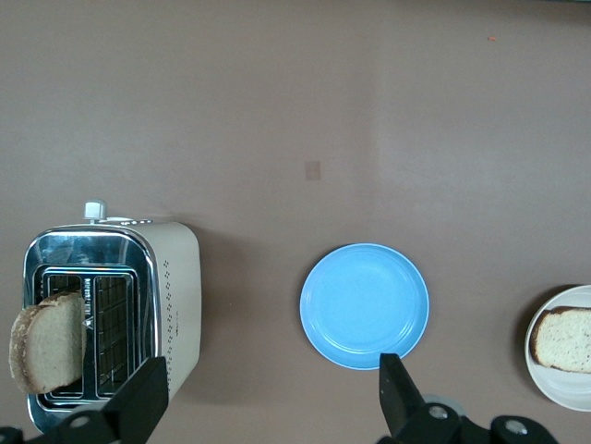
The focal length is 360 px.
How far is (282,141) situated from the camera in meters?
0.563

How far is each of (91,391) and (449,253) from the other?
523mm

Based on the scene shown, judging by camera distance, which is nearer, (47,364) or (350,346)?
(47,364)

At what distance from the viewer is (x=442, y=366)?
0.578 m

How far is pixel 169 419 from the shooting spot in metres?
0.593

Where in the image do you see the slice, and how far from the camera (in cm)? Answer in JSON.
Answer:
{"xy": [46, 342], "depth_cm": 37.5}

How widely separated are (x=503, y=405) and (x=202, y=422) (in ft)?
1.628

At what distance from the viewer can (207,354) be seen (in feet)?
1.919

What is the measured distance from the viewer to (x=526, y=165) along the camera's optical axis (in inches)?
21.93

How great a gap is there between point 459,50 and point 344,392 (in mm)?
572

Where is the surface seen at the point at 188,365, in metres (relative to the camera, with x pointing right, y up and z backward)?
(-0.159, -0.203, -0.517)

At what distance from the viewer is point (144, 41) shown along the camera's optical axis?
0.557 metres

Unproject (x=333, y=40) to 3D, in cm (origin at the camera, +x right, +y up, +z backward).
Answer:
(5.4, 28.7, -55.2)

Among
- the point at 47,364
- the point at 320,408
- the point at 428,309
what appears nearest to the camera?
the point at 47,364

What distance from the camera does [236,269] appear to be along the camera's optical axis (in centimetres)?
57.6

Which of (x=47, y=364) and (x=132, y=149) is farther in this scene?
(x=132, y=149)

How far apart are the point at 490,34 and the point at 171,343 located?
0.640 m

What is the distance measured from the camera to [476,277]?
22.39 inches
